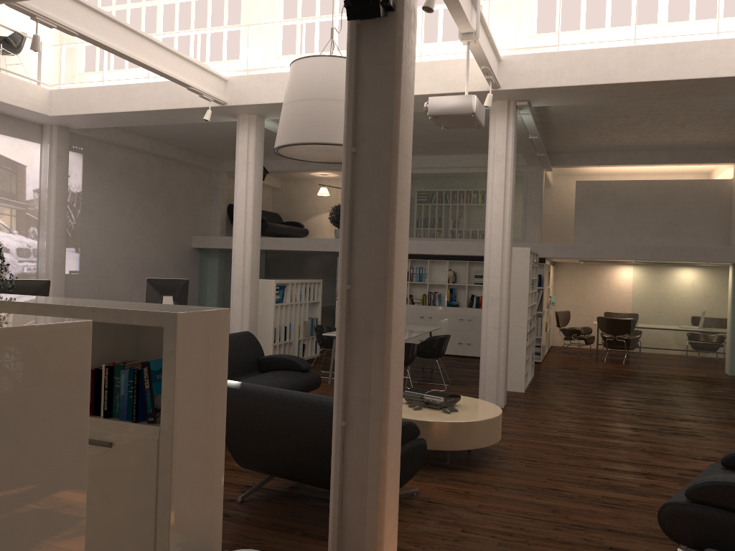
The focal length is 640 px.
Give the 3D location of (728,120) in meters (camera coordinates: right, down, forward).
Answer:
(7.00, -3.00, 12.36)

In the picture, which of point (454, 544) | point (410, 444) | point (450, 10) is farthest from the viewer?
point (450, 10)

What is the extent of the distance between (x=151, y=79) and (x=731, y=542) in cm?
1144

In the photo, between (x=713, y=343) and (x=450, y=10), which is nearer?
(x=450, y=10)

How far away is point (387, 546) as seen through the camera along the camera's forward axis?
4459 millimetres

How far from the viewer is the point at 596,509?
6.01 meters

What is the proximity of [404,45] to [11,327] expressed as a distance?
3083mm

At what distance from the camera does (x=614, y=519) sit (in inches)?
228

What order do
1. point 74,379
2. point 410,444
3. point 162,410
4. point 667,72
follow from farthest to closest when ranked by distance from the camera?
point 667,72 > point 410,444 > point 162,410 > point 74,379

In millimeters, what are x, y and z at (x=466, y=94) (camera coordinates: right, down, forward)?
(1183, -2156, 7572)

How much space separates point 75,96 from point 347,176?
1007 centimetres

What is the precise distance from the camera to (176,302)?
13.8 meters

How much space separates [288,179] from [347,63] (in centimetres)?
1875

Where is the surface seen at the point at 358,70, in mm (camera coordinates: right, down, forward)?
(-62, -1422, 4417)

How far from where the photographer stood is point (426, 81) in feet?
32.9

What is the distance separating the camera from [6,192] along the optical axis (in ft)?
41.9

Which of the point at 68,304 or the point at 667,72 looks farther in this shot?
the point at 667,72

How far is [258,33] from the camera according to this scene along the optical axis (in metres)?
12.2

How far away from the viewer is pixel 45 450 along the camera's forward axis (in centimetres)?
268

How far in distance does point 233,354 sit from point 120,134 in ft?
27.7

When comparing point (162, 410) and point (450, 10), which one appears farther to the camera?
point (450, 10)

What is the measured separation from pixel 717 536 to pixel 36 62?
14.4 m

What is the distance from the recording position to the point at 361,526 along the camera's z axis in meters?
4.40
